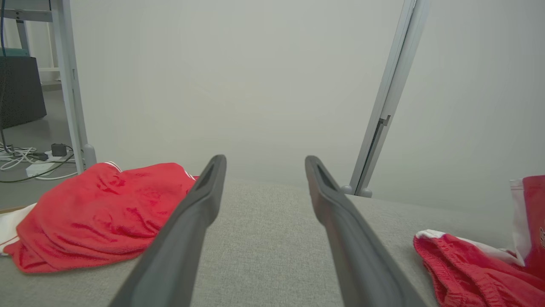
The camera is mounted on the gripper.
Along the camera's viewing axis, point (485, 78) is 571mm out.
Point (253, 220) is at a depth of 318mm.
In the comparison between point (428, 109) and point (44, 175), the closer to the camera is point (428, 109).
Measured from the camera, the farther of point (104, 280) and point (426, 88) is point (426, 88).
Measured from the camera, point (150, 82) is 652mm away.
